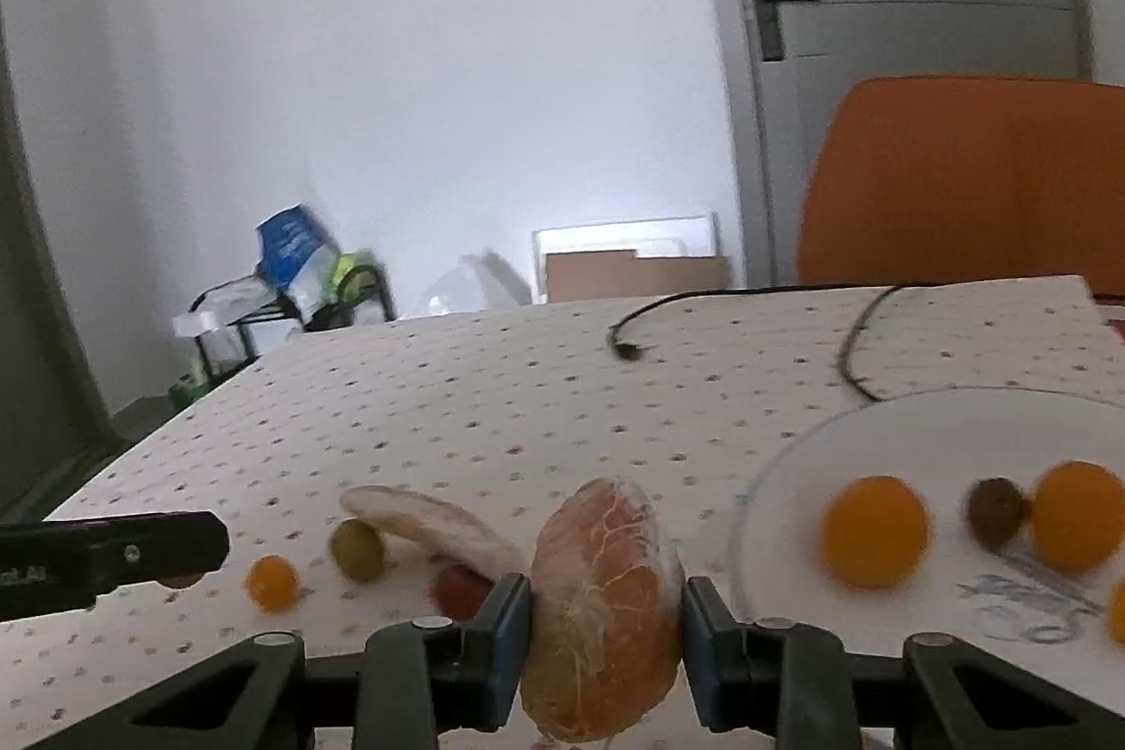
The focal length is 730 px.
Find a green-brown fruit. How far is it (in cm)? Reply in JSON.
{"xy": [357, 548], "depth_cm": 29.8}
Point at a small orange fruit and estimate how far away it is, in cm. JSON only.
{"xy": [874, 527], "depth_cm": 23.6}
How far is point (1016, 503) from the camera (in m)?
0.245
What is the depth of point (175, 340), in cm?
229.1
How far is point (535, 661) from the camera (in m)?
0.120
